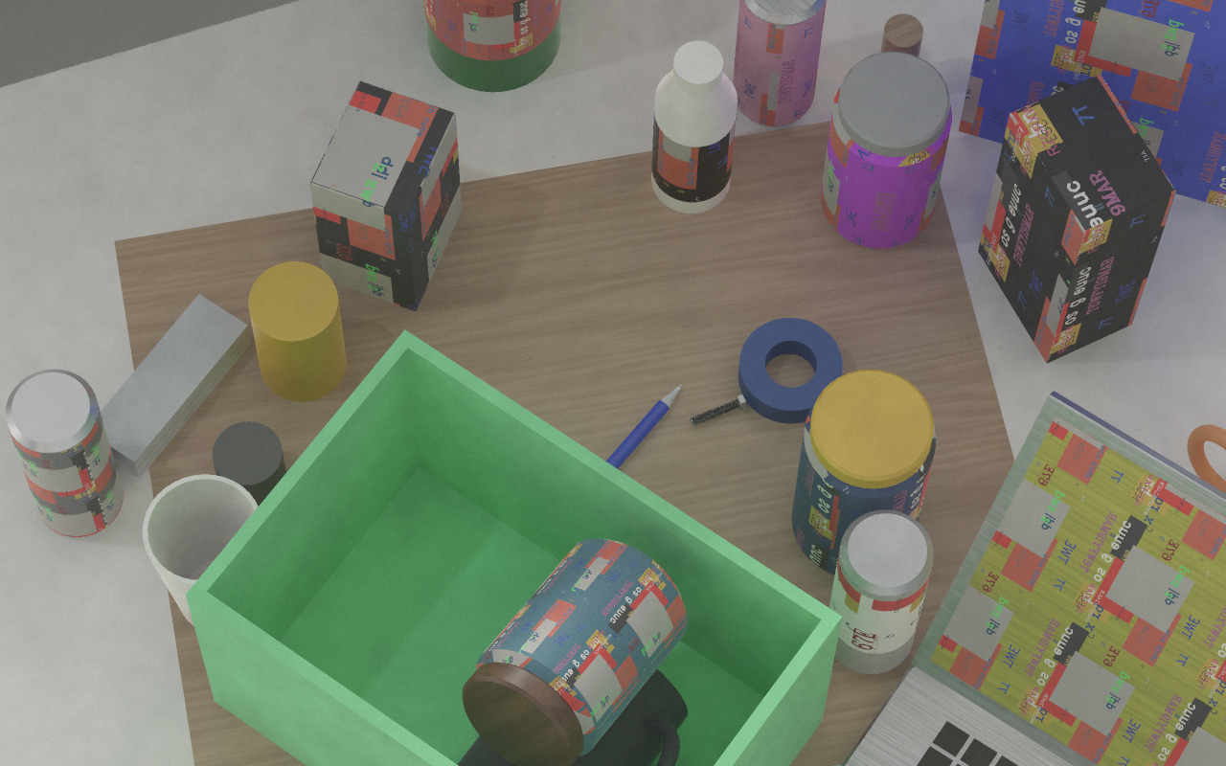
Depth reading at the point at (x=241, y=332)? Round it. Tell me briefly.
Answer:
It's about 2.1 m away.
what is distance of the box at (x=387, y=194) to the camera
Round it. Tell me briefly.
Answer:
That's 2.0 m.
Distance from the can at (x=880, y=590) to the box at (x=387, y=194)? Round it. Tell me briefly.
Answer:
It's about 0.4 m.
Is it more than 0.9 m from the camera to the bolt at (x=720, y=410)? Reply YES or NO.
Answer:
YES
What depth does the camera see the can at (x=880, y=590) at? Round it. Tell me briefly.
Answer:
About 1.9 m from the camera.
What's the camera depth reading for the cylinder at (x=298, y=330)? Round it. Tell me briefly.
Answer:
I'd estimate 2.1 m.
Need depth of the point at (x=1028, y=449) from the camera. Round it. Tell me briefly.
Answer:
Close to 2.0 m.
